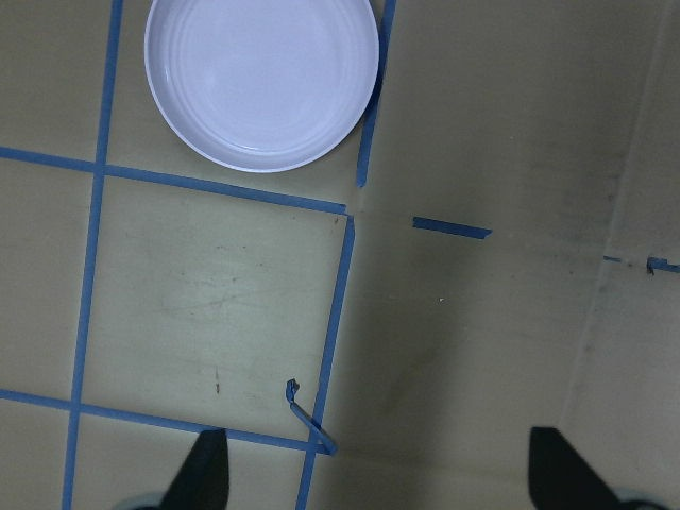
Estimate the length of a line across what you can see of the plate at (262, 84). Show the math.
Physical span ≈ 19.2 cm
Opposite edges: (150, 86), (373, 86)
Apparent span = 373 - 150 = 223 px
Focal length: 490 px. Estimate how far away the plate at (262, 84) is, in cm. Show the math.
Depth = focal length · physical span / apparent span = 490 · 19.2 / 223 = 42.2 cm
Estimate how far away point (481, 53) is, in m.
0.44
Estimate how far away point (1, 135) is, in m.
0.46
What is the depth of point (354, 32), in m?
0.43
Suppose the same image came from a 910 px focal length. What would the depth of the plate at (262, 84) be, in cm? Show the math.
Depth = focal length · physical span / apparent span = 910 · 19.2 / 223 = 78.3 cm
